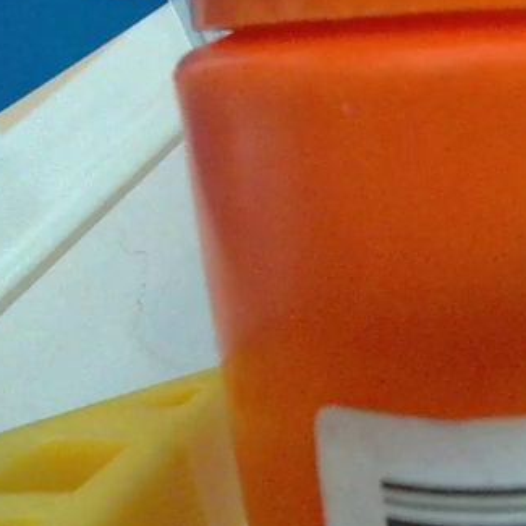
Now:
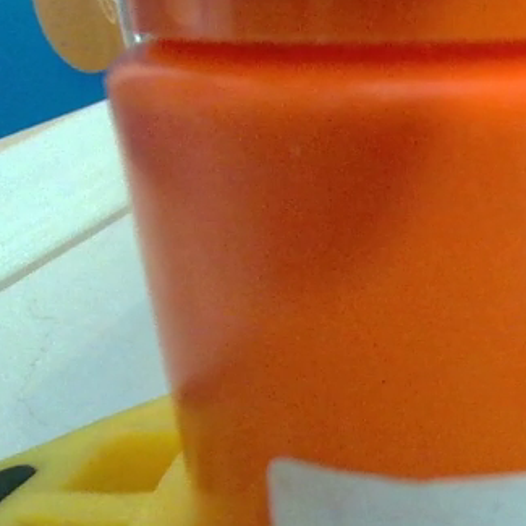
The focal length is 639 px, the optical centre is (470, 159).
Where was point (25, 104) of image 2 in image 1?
[64, 39]
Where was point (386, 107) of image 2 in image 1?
moved
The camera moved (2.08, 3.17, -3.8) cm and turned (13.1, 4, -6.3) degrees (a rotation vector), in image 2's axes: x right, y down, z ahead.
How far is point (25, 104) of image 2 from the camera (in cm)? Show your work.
Match in image 1: (64, 39)
Lens distortion: too large to triangulate
Depth by eye ≈ 61.3 cm
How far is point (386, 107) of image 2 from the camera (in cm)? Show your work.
Match in image 1: it moved, so can't triangulate
Depth by eye ≈ 4.4 cm
